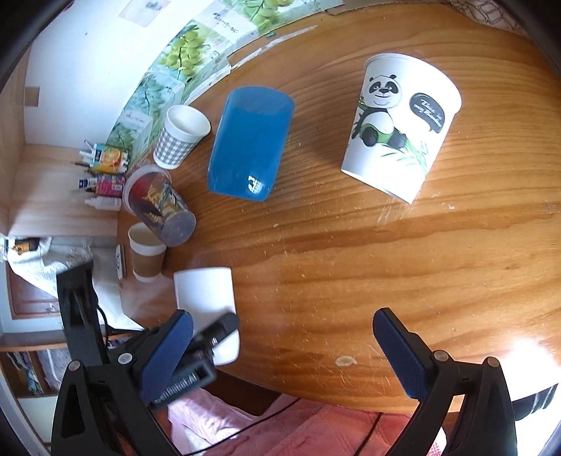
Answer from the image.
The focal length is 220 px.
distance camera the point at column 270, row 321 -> About 8.2 inches.
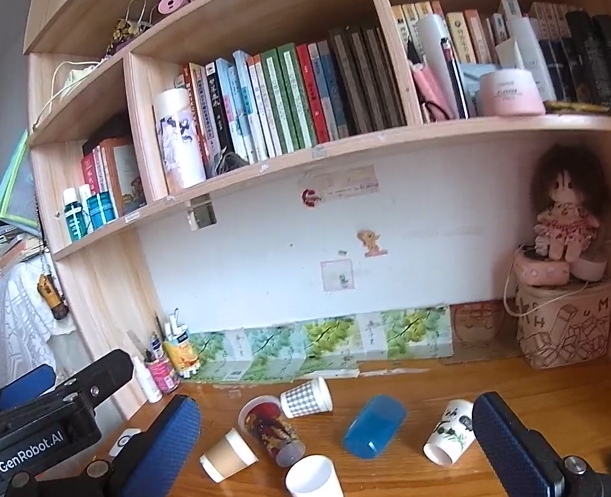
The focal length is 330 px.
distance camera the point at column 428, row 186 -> About 24.5 inches.
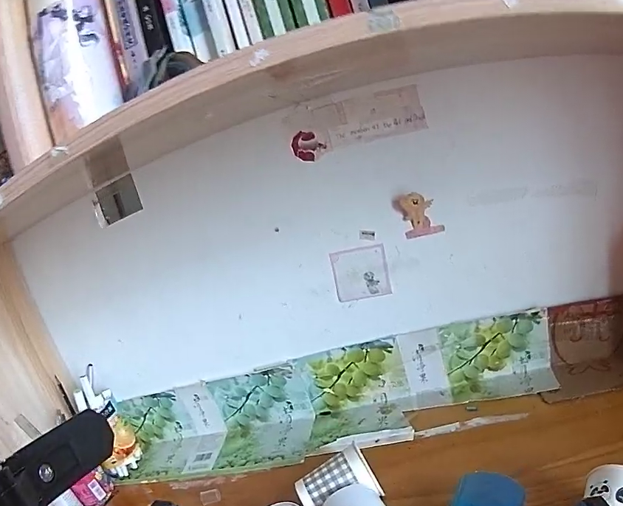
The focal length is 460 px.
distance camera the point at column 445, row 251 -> About 22.4 inches.
